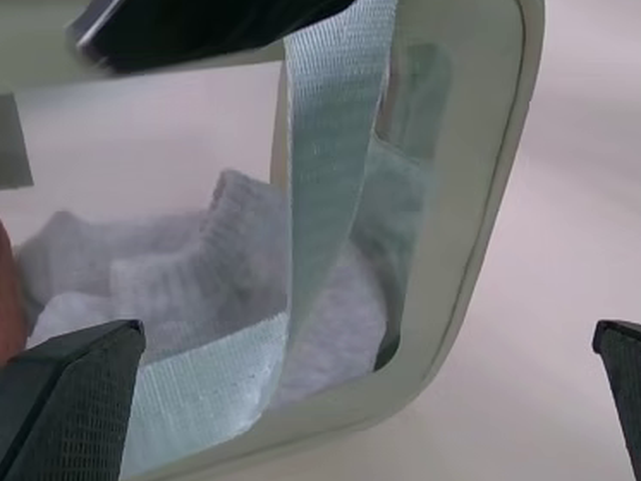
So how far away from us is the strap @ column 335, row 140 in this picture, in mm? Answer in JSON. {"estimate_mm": 134}
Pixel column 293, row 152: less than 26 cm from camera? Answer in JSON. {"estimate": true}
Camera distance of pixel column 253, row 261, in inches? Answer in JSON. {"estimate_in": 7.4}
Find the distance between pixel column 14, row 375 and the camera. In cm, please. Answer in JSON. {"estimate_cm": 7.4}
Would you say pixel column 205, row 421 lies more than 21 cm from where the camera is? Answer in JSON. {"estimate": false}
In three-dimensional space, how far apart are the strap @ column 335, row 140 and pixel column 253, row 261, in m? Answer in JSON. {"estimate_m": 0.063}
